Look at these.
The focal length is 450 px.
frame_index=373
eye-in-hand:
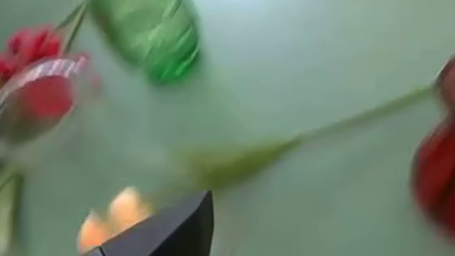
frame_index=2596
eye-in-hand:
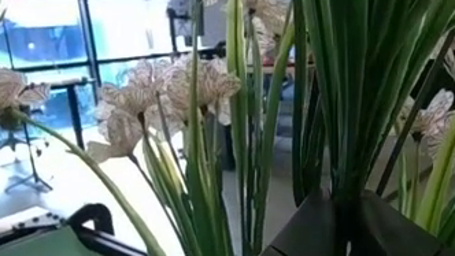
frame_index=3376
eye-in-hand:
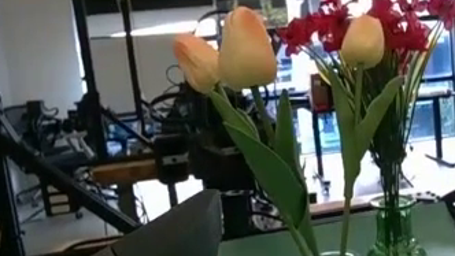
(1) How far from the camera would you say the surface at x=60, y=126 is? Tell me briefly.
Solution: Around 2224 mm.
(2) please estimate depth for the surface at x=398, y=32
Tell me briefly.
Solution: 365 mm or so.
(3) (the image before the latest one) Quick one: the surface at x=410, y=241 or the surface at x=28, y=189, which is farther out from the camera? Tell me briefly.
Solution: The surface at x=28, y=189, by depth.
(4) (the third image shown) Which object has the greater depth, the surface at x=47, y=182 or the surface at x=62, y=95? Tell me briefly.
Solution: The surface at x=62, y=95 is the farther one.
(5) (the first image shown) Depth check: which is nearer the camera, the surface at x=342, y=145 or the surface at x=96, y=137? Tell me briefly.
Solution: It looks like the surface at x=342, y=145 is nearer.
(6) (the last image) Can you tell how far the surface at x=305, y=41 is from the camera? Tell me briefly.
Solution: 427 mm from the camera.
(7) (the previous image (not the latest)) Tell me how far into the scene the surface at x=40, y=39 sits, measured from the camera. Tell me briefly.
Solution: Roughly 4578 mm from the viewpoint.
